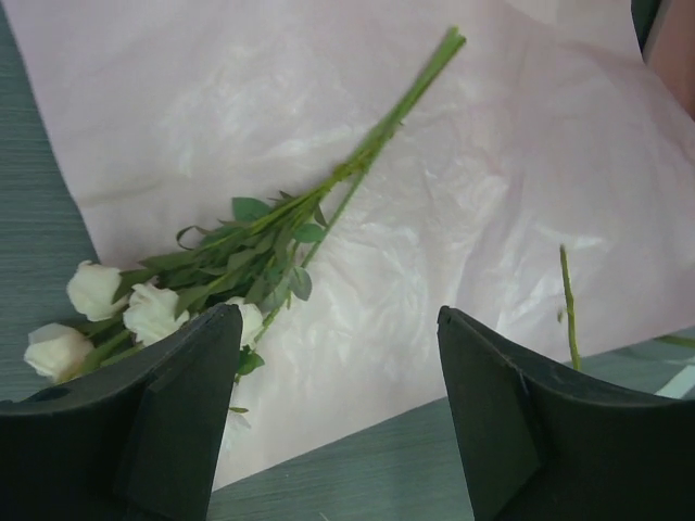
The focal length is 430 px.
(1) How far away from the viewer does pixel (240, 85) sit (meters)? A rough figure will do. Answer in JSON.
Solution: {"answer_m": 0.37}
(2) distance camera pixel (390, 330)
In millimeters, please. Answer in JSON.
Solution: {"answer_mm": 407}
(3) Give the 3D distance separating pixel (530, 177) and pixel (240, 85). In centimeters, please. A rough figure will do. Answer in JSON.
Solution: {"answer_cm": 29}
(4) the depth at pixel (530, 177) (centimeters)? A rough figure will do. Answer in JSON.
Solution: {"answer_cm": 42}
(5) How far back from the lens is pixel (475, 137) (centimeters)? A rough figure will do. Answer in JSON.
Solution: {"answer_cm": 42}
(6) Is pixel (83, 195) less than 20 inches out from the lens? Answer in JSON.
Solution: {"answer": true}
